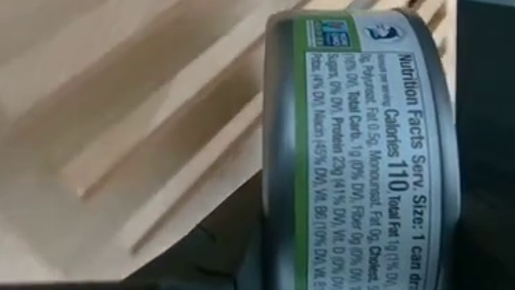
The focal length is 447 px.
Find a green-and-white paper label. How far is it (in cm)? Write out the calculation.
Position in the image: (361, 184)
Opposite edges: (296, 180), (441, 180)
Size in pixels = 441 - 296 = 145 px
True size ≈ 2.5 cm
Distance = focal length × true size / size in pixels = 447 × 2.5 / 145 = 7.7 cm
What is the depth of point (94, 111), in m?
0.112
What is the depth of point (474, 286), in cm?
6.9
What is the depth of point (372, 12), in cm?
9.5
